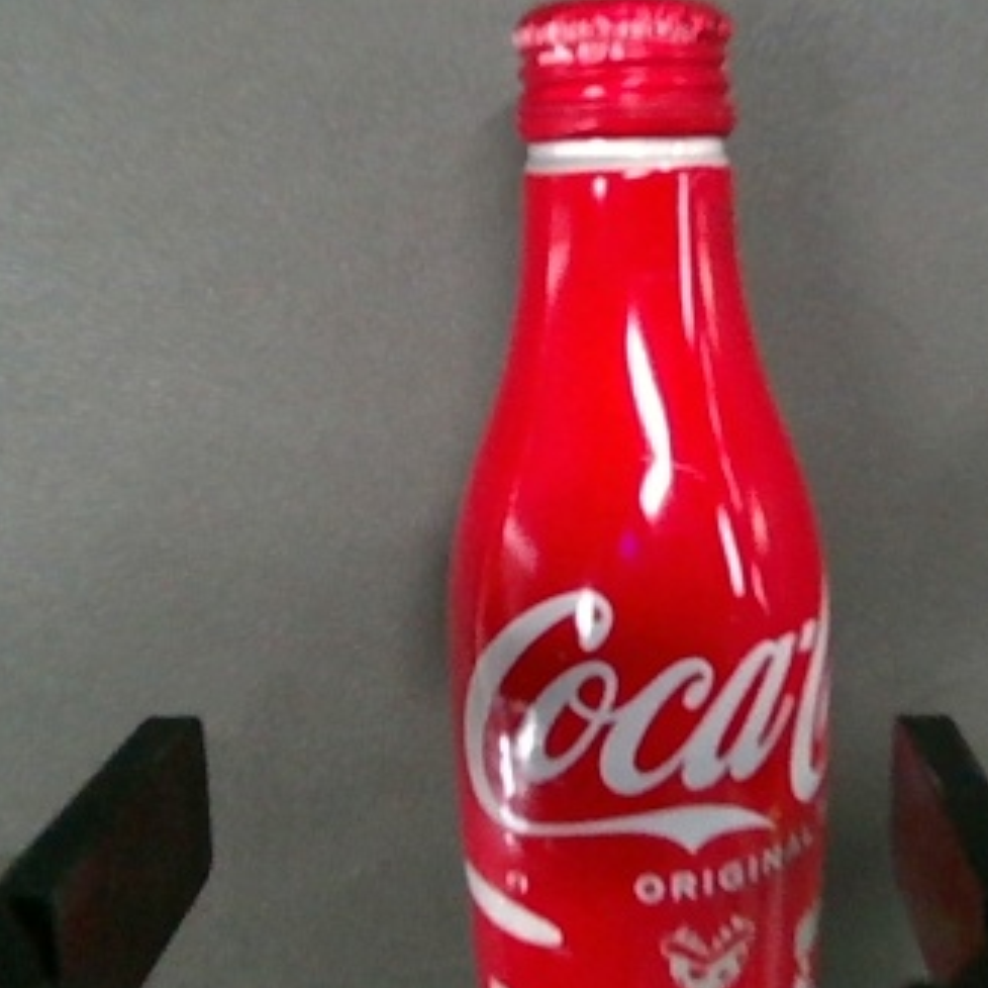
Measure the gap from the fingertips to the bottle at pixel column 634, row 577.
about 1.3 inches
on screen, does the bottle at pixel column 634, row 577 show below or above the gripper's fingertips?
above
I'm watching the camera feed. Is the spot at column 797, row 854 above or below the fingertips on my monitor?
below
